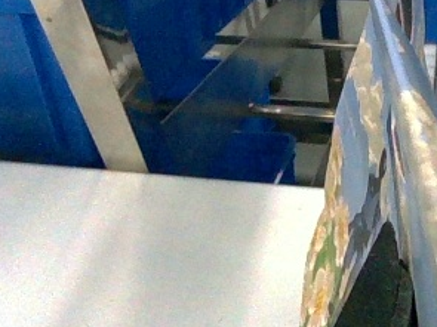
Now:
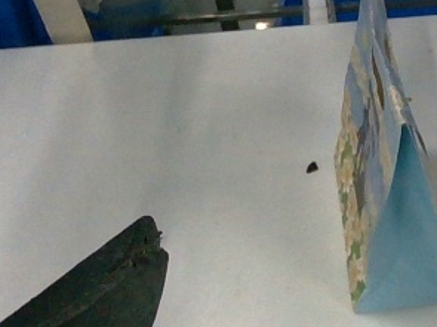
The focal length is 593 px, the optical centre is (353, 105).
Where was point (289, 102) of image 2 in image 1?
hidden
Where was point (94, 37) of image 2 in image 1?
[148, 167]
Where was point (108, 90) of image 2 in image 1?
[144, 249]
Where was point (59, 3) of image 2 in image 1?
[113, 131]
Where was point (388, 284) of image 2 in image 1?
out of view
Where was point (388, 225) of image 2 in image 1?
out of view
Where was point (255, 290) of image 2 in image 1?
out of view
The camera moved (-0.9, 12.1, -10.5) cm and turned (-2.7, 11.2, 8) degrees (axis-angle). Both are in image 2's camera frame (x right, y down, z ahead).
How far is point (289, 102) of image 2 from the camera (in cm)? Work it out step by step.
Same point in image 1: hidden, so can't triangulate
Depth ~ 47.3 cm
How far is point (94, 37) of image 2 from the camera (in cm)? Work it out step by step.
Same point in image 1: (148, 167)
Lens distortion: small
With the camera's turn undone = (148, 167) rotated by (2.7, -11.2, -8) degrees = (19, 182)
Disparity in y = 182 - 37 = 145 px
Pixels from centre = 182 - 105 = 77 px
Depth = (focal length * move down - pixels from centre * move ahead) / disparity = (593 * 12.1 - 77 * (-10.5)) / 145 = (7175.3 - (-808.5)) / 145 = 7983.8 / 145 = 55.1 cm
